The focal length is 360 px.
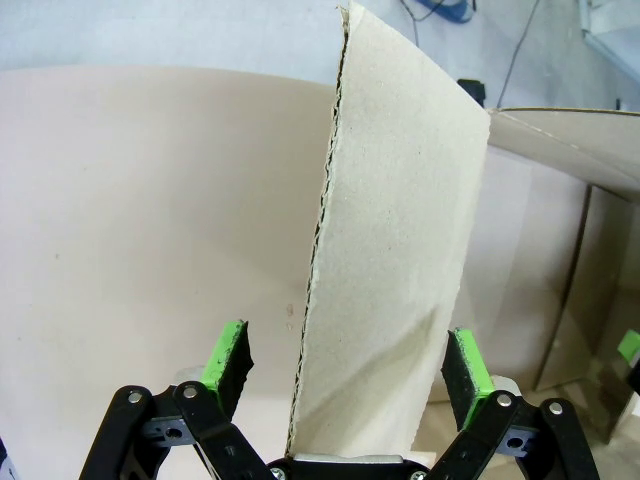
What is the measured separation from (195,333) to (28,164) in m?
0.194

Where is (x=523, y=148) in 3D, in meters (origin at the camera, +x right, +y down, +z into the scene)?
(0.162, -0.078, 0.252)

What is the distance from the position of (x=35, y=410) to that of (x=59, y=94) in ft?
0.963

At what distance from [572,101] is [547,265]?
4.789 feet

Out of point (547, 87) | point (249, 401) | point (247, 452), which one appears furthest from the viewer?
point (547, 87)

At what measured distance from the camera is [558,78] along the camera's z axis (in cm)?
122.2

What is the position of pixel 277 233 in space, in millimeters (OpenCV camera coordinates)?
(-32, -9, 265)

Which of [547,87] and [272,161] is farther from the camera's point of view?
[547,87]

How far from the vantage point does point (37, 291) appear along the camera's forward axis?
0.767 ft

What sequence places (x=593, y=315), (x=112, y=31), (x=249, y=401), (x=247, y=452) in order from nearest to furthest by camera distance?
(x=247, y=452) < (x=249, y=401) < (x=593, y=315) < (x=112, y=31)

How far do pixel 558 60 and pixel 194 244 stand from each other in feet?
5.572

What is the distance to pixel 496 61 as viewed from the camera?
1151 mm

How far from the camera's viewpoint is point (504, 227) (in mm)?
301

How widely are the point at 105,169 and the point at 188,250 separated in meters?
0.088

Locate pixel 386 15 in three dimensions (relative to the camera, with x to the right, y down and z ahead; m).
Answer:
(0.223, -0.778, 1.042)

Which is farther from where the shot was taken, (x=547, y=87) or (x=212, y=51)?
(x=547, y=87)

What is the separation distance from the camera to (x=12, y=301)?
0.229m

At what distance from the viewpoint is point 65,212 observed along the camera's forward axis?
0.228 meters

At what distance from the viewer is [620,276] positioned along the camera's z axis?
14.32 inches

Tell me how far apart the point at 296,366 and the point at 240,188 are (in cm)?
15.2

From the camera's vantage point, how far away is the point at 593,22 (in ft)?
3.911

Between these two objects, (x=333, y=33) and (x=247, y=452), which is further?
(x=333, y=33)

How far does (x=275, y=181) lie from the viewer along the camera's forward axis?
0.841 ft
